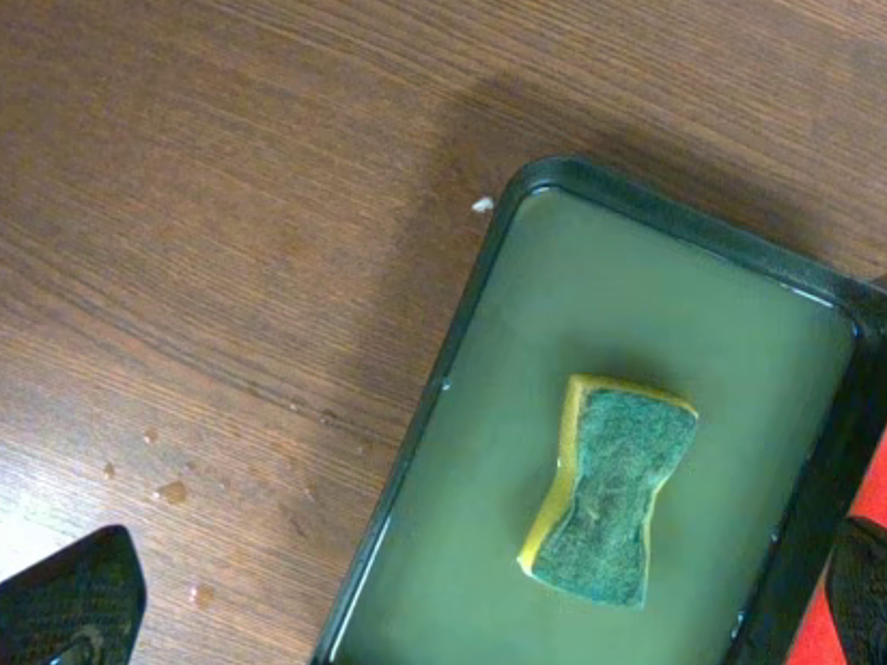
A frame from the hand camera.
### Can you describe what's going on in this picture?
A dark tray holding cloudy, greenish liquid sits on a brown wood-grain surface, with a green and yellow sponge in it. A few drops of liquid are scattered on the surface to the left, and something red shows at the right edge. Dark gripper fingers are visible in the lower corners.

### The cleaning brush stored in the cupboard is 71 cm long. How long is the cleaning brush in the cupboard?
The cleaning brush is 71 cm long.

### Which is closer to the manipulator's fingertips, the dark green tray near <748, 377> or the sponge near <614, 489>?
sponge

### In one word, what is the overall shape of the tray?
Rectangular

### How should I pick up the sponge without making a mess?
Grip its narrow middle gently and let it drip.

